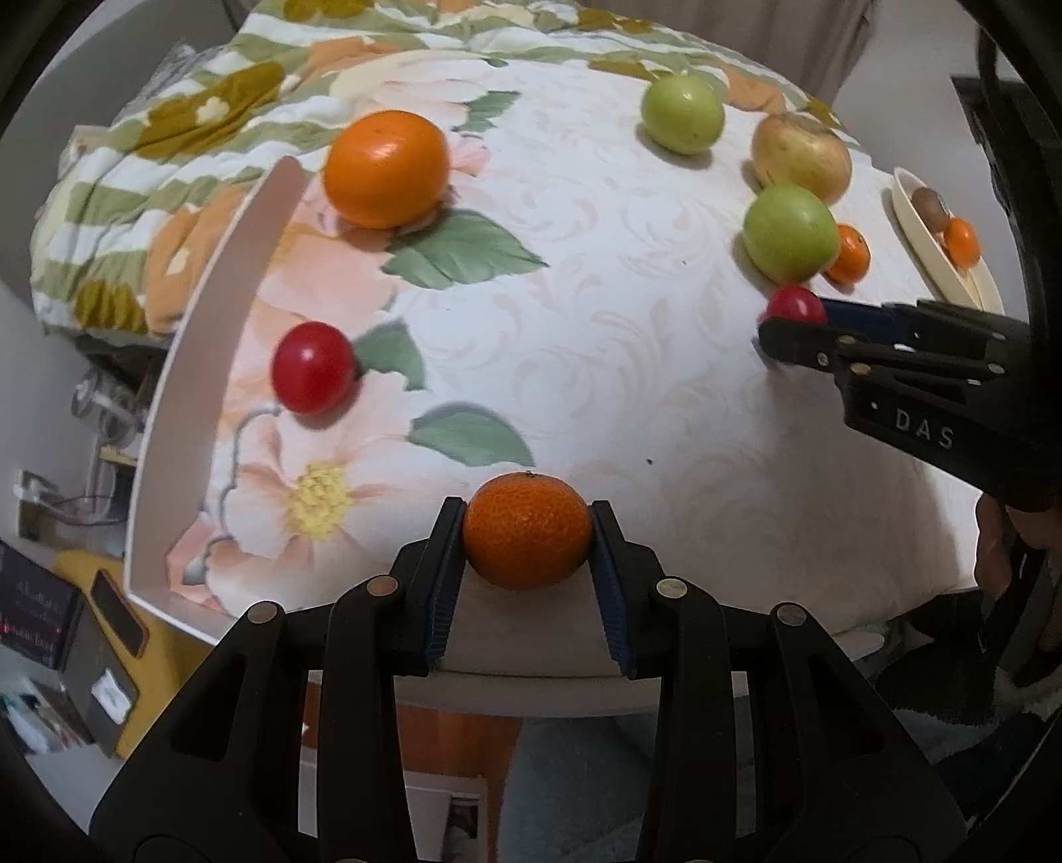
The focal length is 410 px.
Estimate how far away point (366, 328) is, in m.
0.15
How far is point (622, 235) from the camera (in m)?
0.18
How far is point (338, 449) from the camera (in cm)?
13.5
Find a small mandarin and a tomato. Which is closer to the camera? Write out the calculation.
Small mandarin: pixel (528, 530), depth ≈ 9.6 cm
Tomato: pixel (795, 306), depth ≈ 14.8 cm
Depths: 9.6 < 14.8
Closer: small mandarin
